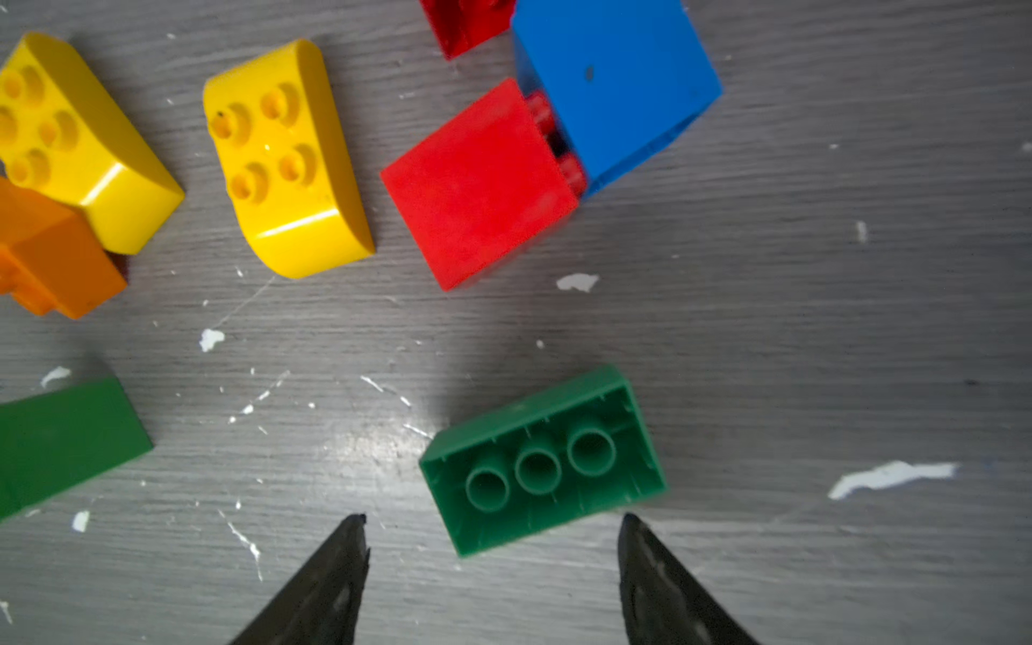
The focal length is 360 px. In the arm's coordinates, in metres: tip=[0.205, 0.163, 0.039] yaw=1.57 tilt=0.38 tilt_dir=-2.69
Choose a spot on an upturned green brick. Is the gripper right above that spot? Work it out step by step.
Upturned green brick: pixel (540, 460)
Going straight down, the gripper lands at: (506, 505)
Offset right in the picture ≈ 0.010 m
Offset up in the picture ≈ 0.011 m
Picture right, in the arm's axes = (cos(yaw), sin(yaw)) = (cos(1.57), sin(1.57)) = (0.001, 1.000)
Picture up, in the arm's axes = (-sin(yaw), cos(yaw)) = (-1.000, 0.001)
Move = offset right · picture right + offset up · picture up = 0.010 · (0.001, 1.000) + 0.011 · (-1.000, 0.001) = (-0.011, 0.010) m
Goal = tip + move = (0.205, 0.163) + (-0.011, 0.010) = (0.194, 0.173) m
Distance to move = √((-0.011)² + 0.010²) = 0.015 m
Lined up (within 0.02 m)? 0.015 < 0.02, so yes
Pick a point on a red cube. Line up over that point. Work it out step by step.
Red cube: pixel (480, 184)
Going straight down, the gripper lands at: (506, 505)
Offset right in the picture ≈ -0.005 m
Offset up in the picture ≈ 0.082 m
Picture right, in the arm's axes = (cos(yaw), sin(yaw)) = (cos(1.57), sin(1.57)) = (0.001, 1.000)
Picture up, in the arm's axes = (-sin(yaw), cos(yaw)) = (-1.000, 0.001)
Move = offset right · picture right + offset up · picture up = -0.005 · (0.001, 1.000) + 0.082 · (-1.000, 0.001) = (-0.082, -0.005) m
Goal = tip + move = (0.205, 0.163) + (-0.082, -0.005) = (0.123, 0.158) m
Distance to move = √((-0.082)² + (-0.005)²) = 0.082 m
Lined up before the move (within 0.02 m)? 0.082 ≥ 0.02, so no
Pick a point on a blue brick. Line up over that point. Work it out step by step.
Blue brick: pixel (615, 84)
Going straight down, the gripper lands at: (506, 505)
Offset right in the picture ≈ 0.025 m
Offset up in the picture ≈ 0.101 m
Picture right, in the arm's axes = (cos(yaw), sin(yaw)) = (cos(1.57), sin(1.57)) = (0.001, 1.000)
Picture up, in the arm's axes = (-sin(yaw), cos(yaw)) = (-1.000, 0.001)
Move = offset right · picture right + offset up · picture up = 0.025 · (0.001, 1.000) + 0.101 · (-1.000, 0.001) = (-0.101, 0.025) m
Goal = tip + move = (0.205, 0.163) + (-0.101, 0.025) = (0.104, 0.188) m
Distance to move = √((-0.101)² + 0.025²) = 0.104 m
Lined up before the move (within 0.02 m)? 0.104 ≥ 0.02, so no
